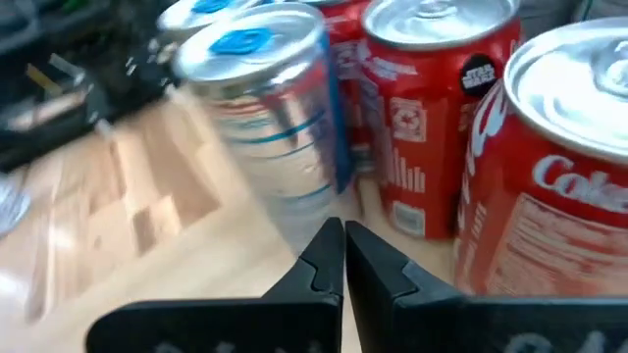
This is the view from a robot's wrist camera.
1. Estimate the real-world distance between the point at (x=407, y=277) and the point at (x=569, y=200). Answer in cm. A rough figure will do.
4 centimeters.
2. Tell me the distance between the camera and the point at (x=503, y=237).
A: 19 centimeters
B: 9 centimeters
C: 5 centimeters
D: 2 centimeters
B
3. Could you estimate how far the point at (x=70, y=148) is from the camera?
A: 45 centimeters
B: 68 centimeters
A
4. Tell me the distance between the camera and the point at (x=111, y=160).
A: 64 centimeters
B: 41 centimeters
C: 100 centimeters
D: 157 centimeters
B
5. In this photo, does the point at (x=405, y=250) lie less than 8 centimeters from the point the shot was taken from?
A: Yes
B: No
B
6. Estimate the true distance between the point at (x=111, y=160) and the point at (x=405, y=250).
A: 27 centimeters
B: 39 centimeters
B
7. Measure how much further back the point at (x=325, y=210) is relative to the point at (x=407, y=277).
A: 15 centimeters
B: 8 centimeters
C: 54 centimeters
D: 29 centimeters
B
8. Distance of the point at (x=569, y=200) from the lens?
A: 7 centimeters
B: 10 centimeters
A
